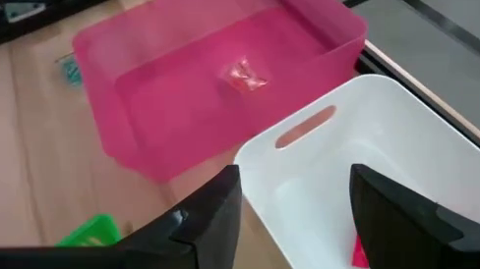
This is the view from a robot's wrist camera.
Placing a thin print of this photo face down on a lightbox and looking down through the paper, which side would the green basket located at (95, 233) appear on: left or right?
Options: right | left

right

Someone sharing the camera's viewpoint is told to glance toward the green basket located at (95, 233). With 12 o'clock straight ahead, should they glance nearer 3 o'clock or 9 o'clock?
Options: 9 o'clock | 3 o'clock

9 o'clock

